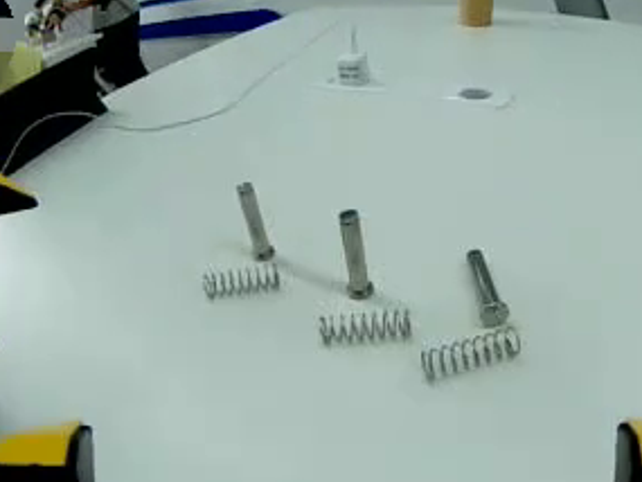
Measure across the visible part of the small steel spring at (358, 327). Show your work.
Real span: about 5.1 cm
Endpoints: (321, 331), (411, 322)
Span in the image = sqrt((411 - 321)^2 + (331 - 322)^2) = 90 px
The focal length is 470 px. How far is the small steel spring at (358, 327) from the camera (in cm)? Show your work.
Depth = focal length * real span / span in the image = 470 * 5.1 / 90 = 26.6 cm
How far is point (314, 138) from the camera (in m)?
0.498
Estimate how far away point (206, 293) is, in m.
0.307
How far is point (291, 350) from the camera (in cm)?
26.0
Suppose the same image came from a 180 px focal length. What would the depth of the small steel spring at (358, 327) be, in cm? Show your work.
Depth = focal length * real span / span in the image = 180 * 5.1 / 90 = 10.2 cm
